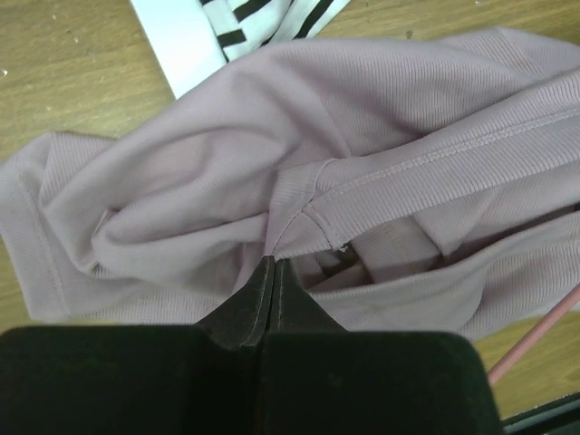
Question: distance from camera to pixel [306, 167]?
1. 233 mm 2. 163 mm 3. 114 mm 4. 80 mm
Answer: 2. 163 mm

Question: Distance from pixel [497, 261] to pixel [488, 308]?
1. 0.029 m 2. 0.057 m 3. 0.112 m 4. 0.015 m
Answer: 1. 0.029 m

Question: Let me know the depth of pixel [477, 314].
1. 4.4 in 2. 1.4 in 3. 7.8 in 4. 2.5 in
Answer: 3. 7.8 in

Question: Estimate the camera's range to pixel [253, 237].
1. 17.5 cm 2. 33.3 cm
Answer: 1. 17.5 cm

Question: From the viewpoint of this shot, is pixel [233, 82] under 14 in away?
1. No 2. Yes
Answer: 2. Yes

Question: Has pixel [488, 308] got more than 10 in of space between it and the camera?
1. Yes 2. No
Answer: 2. No

